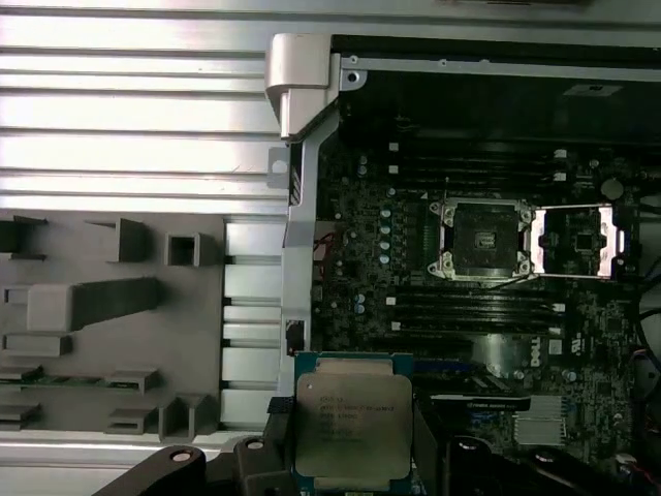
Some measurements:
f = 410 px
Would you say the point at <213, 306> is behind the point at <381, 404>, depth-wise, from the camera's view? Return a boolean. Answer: true
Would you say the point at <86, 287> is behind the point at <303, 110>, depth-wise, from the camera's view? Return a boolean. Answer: true
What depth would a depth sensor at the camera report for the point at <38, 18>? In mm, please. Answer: 400 mm
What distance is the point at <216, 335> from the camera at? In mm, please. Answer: 387 mm
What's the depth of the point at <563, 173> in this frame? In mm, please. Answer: 363 mm
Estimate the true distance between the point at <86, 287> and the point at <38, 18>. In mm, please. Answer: 315 mm
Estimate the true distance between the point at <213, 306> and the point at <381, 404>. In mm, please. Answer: 270 mm
